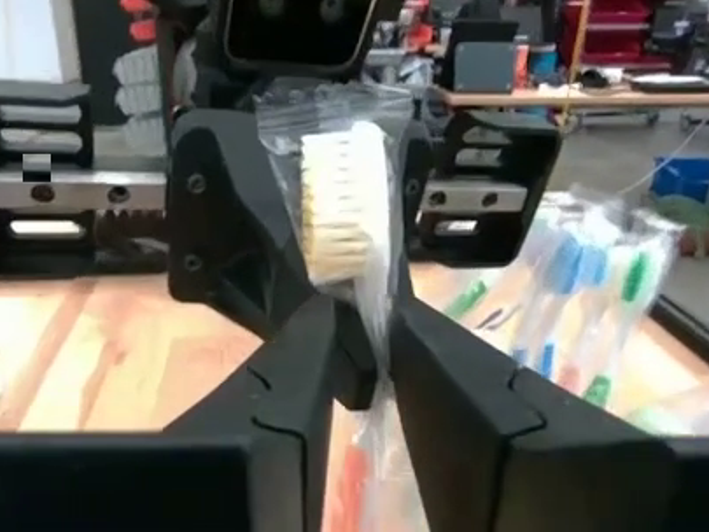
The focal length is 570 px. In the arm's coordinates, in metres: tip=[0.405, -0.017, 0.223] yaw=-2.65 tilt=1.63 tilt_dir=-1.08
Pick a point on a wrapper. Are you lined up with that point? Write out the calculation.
Wrapper: pixel (377, 322)
Going straight down, the gripper lands at: (359, 323)
Offset right in the picture ≈ 0.003 m
Offset up in the picture ≈ -0.001 m
Picture right, in the arm's axes = (cos(yaw), sin(yaw)) = (cos(-2.65), sin(-2.65)) = (-0.882, -0.472)
Picture up, in the arm's axes = (-sin(yaw), cos(yaw)) = (0.472, -0.882)
Move = offset right * picture right + offset up * picture up = 0.003 * (-0.882, -0.472) + (-0.001) * (0.472, -0.882) = (-0.003, -0.001) m
Target = tip + move = (0.405, -0.017) + (-0.003, -0.001) = (0.402, -0.018) m
Distance to move = sqrt((-0.003)^2 + (-0.001)^2) = 0.003 m
Lined up (within 0.02 m)? 0.003 < 0.02, so yes
